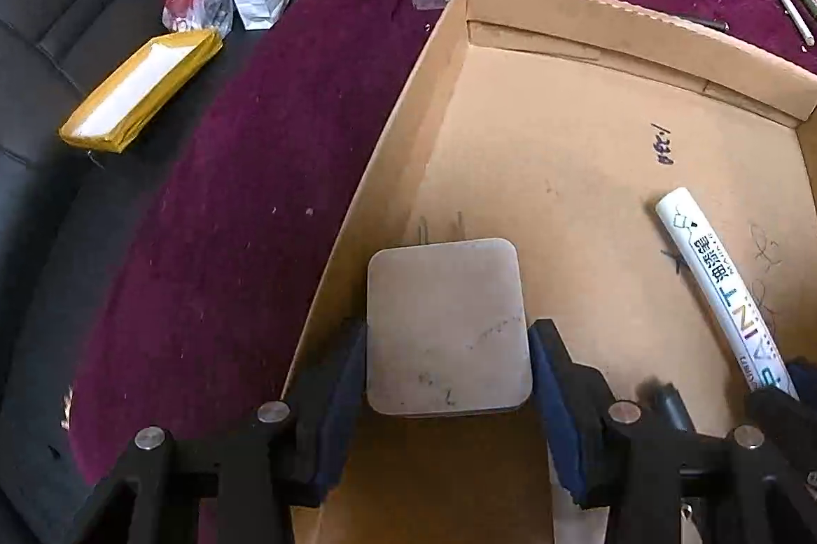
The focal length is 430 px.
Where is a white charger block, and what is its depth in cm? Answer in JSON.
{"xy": [445, 308], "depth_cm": 11.6}
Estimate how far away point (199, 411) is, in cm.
12.9
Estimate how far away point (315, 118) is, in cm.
18.7
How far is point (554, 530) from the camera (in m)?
0.102
